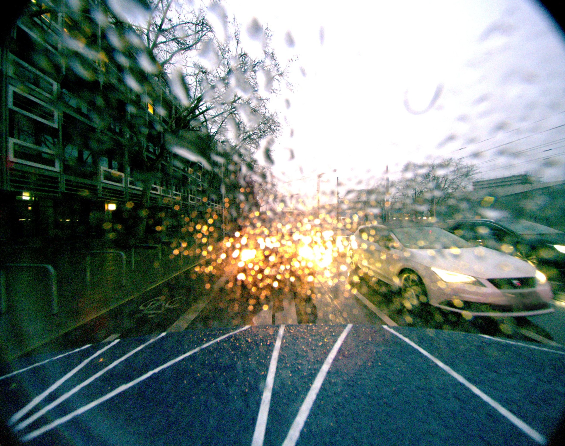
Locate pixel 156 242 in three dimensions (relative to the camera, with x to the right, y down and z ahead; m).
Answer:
(-7.95, 1.09, 12.39)

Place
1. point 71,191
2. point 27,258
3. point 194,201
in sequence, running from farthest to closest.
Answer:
1. point 194,201
2. point 71,191
3. point 27,258

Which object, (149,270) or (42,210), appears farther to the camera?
(42,210)

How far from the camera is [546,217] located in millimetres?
30719

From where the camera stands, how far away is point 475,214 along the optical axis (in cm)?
4262

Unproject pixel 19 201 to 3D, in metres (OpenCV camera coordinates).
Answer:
(-18.64, -1.69, 13.99)

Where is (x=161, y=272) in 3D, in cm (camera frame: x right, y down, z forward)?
(-417, 162, 678)

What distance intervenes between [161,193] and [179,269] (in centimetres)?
1799

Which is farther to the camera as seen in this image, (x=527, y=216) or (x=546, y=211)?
(x=527, y=216)

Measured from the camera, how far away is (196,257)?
365 inches

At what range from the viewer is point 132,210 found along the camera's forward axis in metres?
23.7

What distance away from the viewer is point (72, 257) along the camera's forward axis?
9095 millimetres

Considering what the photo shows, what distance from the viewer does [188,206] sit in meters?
31.0

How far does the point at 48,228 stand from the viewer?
15.2 m

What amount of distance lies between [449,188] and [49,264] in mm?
86138

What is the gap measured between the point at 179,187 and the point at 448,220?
198ft

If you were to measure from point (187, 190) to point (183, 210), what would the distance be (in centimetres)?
378

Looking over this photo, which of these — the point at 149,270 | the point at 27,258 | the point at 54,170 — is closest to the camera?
the point at 149,270

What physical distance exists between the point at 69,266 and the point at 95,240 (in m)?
11.0

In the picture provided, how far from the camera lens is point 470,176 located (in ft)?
199

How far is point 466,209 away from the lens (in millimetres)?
44837

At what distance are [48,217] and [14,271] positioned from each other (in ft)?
41.0

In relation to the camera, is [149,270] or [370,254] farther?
[149,270]
